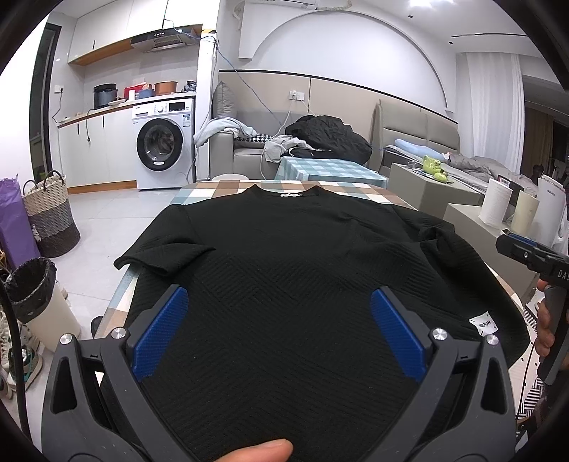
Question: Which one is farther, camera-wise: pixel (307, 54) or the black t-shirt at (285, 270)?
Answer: pixel (307, 54)

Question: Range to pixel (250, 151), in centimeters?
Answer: 174cm

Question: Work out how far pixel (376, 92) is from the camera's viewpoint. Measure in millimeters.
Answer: 2330mm

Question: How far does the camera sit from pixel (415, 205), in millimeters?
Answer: 846mm

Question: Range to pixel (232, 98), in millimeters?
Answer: 1818mm

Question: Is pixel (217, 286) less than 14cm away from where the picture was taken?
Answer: no

